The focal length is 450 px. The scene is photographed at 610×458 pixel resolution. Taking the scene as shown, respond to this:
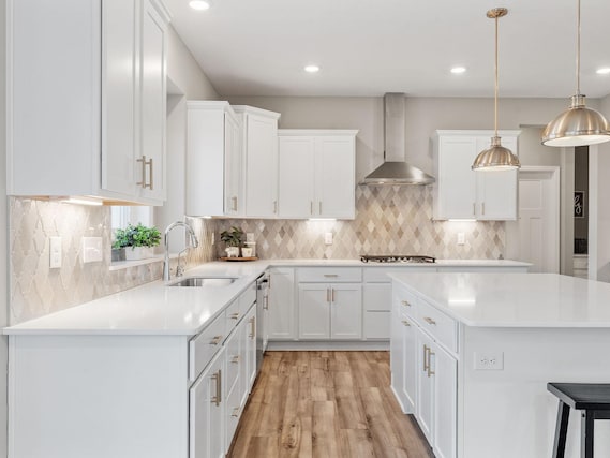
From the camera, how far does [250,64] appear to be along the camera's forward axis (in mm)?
4208

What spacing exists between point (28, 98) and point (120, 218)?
66.1 inches

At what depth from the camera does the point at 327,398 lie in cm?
329

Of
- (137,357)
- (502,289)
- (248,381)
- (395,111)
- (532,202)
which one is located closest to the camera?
(137,357)

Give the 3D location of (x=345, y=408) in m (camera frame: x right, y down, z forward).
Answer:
(0.28, 1.25, 3.11)

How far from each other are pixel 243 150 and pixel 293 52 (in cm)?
112

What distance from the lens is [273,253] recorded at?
17.0 feet

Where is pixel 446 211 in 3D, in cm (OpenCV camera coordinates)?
(156, -19, 490)

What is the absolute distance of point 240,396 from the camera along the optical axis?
273cm

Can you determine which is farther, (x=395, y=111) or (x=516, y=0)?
(x=395, y=111)

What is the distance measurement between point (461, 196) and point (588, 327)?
3.29 meters

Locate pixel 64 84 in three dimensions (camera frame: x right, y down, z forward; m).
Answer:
(-0.86, -0.52, 1.62)

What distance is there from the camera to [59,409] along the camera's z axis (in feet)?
5.23

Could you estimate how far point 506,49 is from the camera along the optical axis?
3.79 m

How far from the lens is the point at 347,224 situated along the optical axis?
520 centimetres

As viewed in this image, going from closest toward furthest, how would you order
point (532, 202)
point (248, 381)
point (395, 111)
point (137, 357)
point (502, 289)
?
point (137, 357)
point (502, 289)
point (248, 381)
point (395, 111)
point (532, 202)

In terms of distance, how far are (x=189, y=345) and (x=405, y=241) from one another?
12.9ft

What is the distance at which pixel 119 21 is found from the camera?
1.77 m

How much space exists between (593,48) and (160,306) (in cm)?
402

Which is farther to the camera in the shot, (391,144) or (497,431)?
(391,144)

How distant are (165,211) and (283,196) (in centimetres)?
153

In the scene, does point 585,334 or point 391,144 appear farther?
point 391,144

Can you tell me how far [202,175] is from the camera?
12.8 ft
